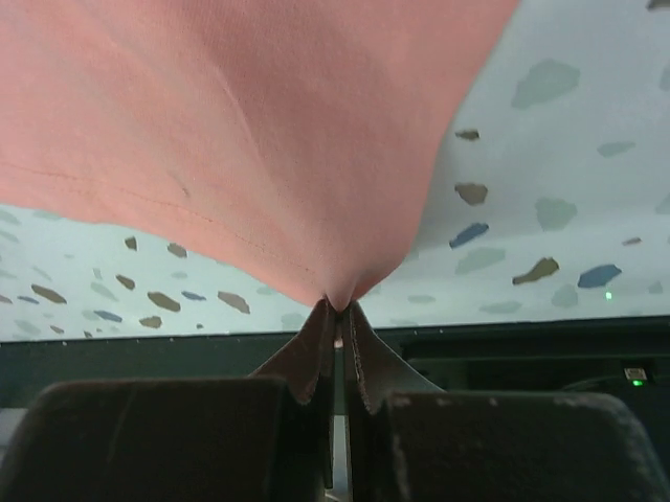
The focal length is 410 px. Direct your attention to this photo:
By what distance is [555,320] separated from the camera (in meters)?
0.178

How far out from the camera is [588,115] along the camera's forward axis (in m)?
0.103

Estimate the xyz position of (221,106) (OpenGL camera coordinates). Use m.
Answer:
(-0.034, 0.042, -0.113)

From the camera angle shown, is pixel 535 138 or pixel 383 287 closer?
pixel 535 138

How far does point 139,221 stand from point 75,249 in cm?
5.0

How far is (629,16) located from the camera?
0.085 metres

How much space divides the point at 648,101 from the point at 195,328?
222 millimetres

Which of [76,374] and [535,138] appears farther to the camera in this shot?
[76,374]

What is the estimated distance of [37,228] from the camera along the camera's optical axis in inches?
6.92

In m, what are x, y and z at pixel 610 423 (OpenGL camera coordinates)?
(0.021, -0.013, -0.032)

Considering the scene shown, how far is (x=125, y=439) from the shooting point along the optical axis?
0.031 meters

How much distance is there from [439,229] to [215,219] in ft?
0.267

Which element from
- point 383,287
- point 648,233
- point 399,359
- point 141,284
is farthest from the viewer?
point 141,284

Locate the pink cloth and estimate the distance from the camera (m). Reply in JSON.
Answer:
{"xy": [261, 136], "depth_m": 0.119}

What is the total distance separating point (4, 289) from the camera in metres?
0.227

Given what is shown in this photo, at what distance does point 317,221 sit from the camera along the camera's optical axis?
137 millimetres

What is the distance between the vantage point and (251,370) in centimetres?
26.0

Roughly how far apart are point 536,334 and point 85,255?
0.691 ft
